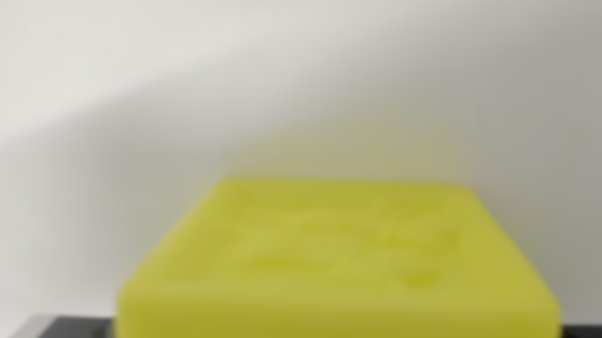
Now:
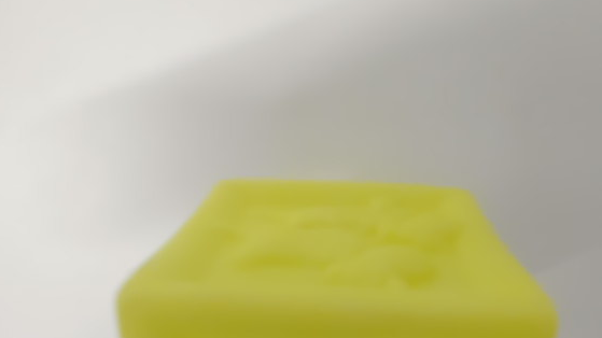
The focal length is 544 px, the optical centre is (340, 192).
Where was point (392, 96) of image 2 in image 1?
[409, 115]
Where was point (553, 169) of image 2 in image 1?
out of view
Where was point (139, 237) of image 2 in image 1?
[78, 297]
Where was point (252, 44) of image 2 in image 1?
[222, 47]
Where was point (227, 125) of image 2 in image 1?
[191, 154]
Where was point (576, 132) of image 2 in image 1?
out of view
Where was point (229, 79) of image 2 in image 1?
[192, 93]
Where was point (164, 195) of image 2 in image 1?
[109, 244]
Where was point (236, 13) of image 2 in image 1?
[199, 5]
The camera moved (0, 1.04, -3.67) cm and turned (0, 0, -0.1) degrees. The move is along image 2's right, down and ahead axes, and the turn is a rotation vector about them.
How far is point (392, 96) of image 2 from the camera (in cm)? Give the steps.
Same point in image 1: (409, 115)
Lens distortion: small
With the camera's turn undone = (409, 115) rotated by (0, 0, 0.1) degrees = (409, 115)
Disparity in y = 115 - 96 = 19 px
Pixels from centre = 115 - 192 = -77 px
Depth = (focal length × move down - pixels from centre × move ahead) / disparity = (544 × 1.04 - (-77) × (-3.67)) / 19 = (565.76 - 282.59) / 19 = 283.17 / 19 = 14.9 cm
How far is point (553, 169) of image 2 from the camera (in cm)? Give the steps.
Same point in image 1: out of view, so can't triangulate
Estimated depth ≈ 15.4 cm
